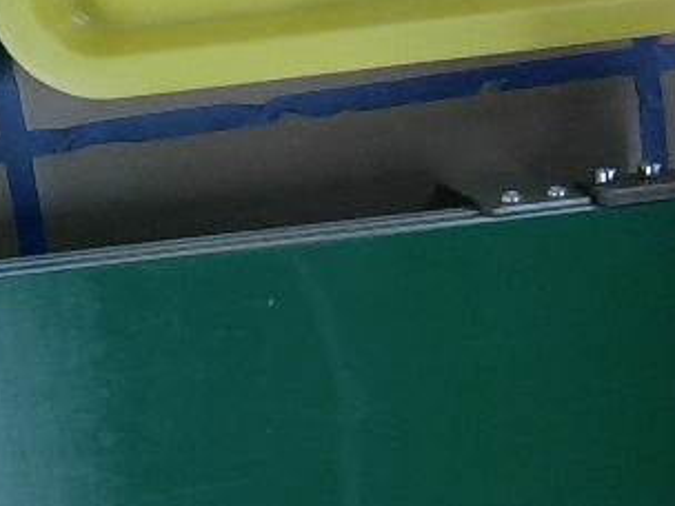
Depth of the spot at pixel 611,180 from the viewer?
Looks like 331 mm.
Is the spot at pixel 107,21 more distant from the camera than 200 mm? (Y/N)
Y
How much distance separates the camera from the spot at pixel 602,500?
Roughly 345 mm.
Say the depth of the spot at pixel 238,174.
It's roughly 382 mm from the lens.
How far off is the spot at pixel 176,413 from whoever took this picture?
It's about 326 mm away.
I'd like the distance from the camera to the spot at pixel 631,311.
The depth is 333 mm.
